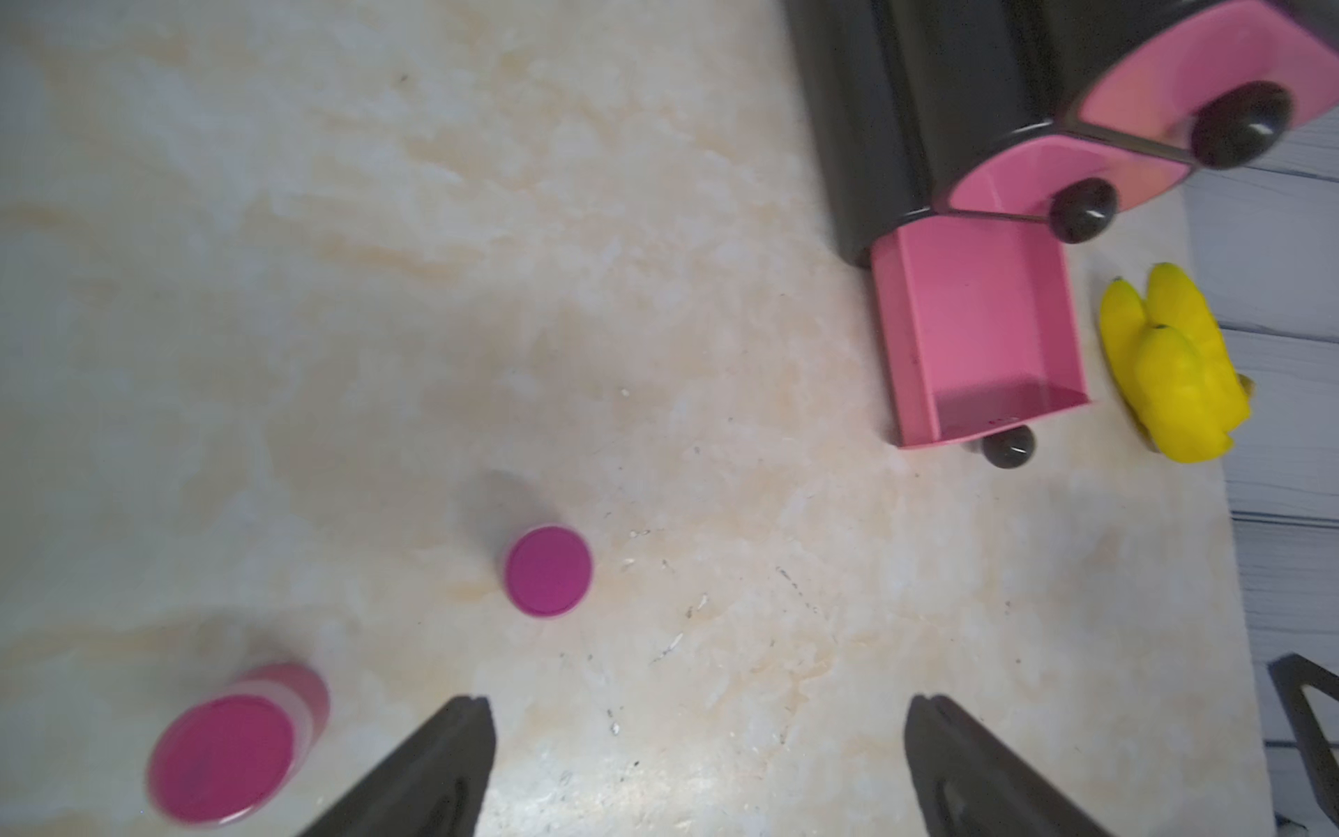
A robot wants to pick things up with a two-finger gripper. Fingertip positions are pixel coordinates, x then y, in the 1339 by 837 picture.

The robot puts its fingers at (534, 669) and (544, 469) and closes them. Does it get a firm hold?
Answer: Yes

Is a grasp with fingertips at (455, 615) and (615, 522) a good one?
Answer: Yes

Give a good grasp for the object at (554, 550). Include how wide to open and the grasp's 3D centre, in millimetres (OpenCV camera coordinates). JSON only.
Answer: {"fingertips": [[500, 632], [577, 505]], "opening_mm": 54, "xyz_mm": [-58, 48, 190]}

